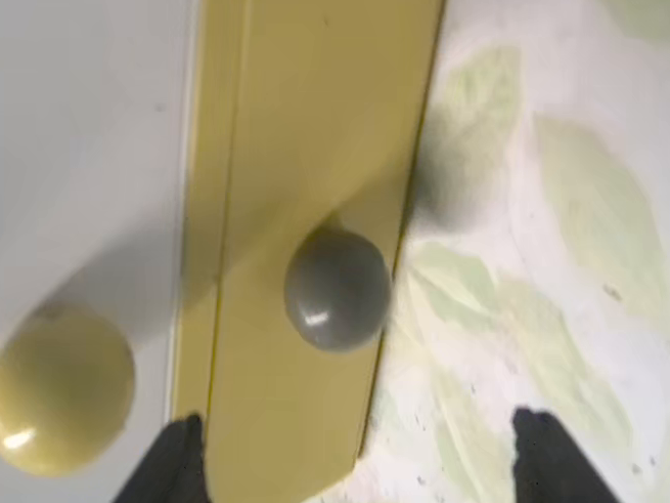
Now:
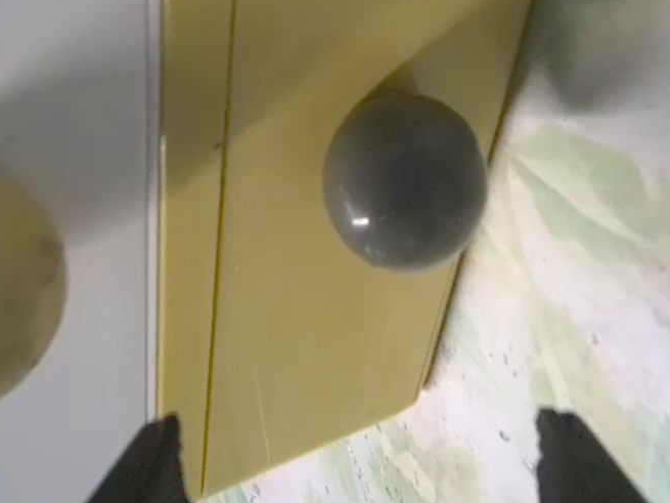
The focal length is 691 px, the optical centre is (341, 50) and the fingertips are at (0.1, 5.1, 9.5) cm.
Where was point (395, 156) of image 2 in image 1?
[330, 271]
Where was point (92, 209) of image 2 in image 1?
[143, 327]
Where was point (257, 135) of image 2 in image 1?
[240, 269]
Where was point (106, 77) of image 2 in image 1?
[151, 242]
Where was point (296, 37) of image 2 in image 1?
[263, 203]
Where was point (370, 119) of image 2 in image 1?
[312, 249]
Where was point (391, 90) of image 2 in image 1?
[325, 229]
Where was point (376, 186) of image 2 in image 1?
[319, 293]
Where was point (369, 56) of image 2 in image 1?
[310, 209]
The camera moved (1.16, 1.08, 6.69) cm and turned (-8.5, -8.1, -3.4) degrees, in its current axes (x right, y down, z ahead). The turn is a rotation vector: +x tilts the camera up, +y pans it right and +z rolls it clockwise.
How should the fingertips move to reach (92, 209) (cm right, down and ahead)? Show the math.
Match in image 1: (143, 327)
Lens distortion: small
Without the rotation = (143, 327) rotated by (8.5, 8.1, 3.4) degrees = (240, 199)
Shift in x = 240 - 92 = 148 px
Pixels from centre = 240 - 341 = -101 px
Depth = (focal length · move right - pixels from centre · move ahead) / shift = (691 · 1.16 - (-101) · 6.69) / 148 = (801.56 - (-675.69)) / 148 = 1477.25 / 148 = 10.0 cm
Right of the camera ≈ -3.6 cm
Down from the camera ≈ 2.1 cm
Offset = (right, down, depth) - fingertips = (-3.6, 2.1, 10.0) - (0.1, 5.1, 9.5) = (-3.7, -3.0, 0.5) cm
Between the fingers? no
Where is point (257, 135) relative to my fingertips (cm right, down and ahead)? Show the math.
Match in image 1: (240, 269)
Lens distortion: small
Without the rotation = (240, 269) rotated by (8.5, 8.1, 3.4) degrees = (331, 155)
Shift in x = 331 - 257 = 74 px
Pixels from centre = 331 - 341 = -10 px
Depth = (focal length · move right - pixels from centre · move ahead) / shift = (691 · 1.16 - (-10) · 6.69) / 74 = (801.56 - (-66.9)) / 74 = 868.46 / 74 = 11.7 cm
Right of the camera = (x - centre x) · depth / focal length = (257 - 341) · 11.7 / 691 = -1.4 cm
Down from the camera = (y - centre y) · depth / focal length = (135 - 50) · 11.7 / 691 = 1.4 cm
Offset = (right, down, depth) - fingertips = (-1.4, 1.4, 11.7) - (0.1, 5.1, 9.5) = (-1.5, -3.7, 2.2) cm
Between the fingers? no
